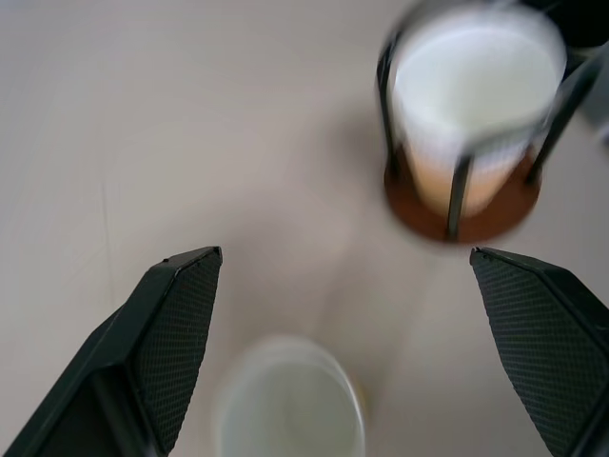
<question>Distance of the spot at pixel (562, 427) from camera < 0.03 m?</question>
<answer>no</answer>
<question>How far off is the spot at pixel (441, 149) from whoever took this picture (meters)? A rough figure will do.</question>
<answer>0.19 m</answer>
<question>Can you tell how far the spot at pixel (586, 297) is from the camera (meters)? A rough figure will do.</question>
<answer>0.07 m</answer>
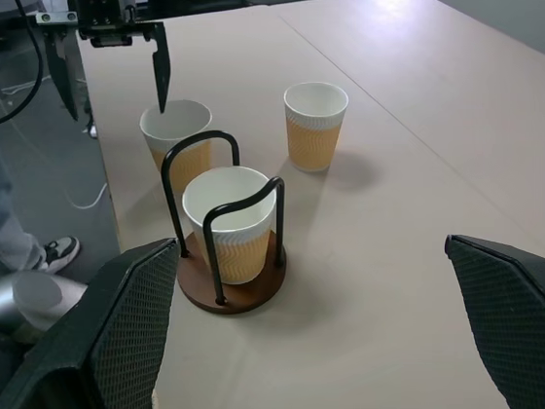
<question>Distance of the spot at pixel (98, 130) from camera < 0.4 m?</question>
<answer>no</answer>
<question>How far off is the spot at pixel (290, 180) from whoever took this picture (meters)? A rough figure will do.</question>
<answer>0.45 m</answer>
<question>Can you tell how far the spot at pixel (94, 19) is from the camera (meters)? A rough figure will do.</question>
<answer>0.33 m</answer>
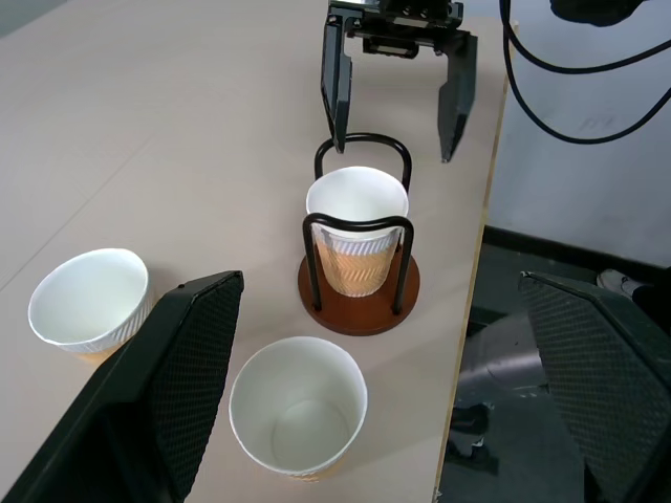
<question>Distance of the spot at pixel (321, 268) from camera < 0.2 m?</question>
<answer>no</answer>
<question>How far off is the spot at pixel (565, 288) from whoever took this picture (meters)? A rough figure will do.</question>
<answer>0.09 m</answer>
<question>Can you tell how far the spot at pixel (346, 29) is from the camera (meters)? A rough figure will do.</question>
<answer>0.26 m</answer>
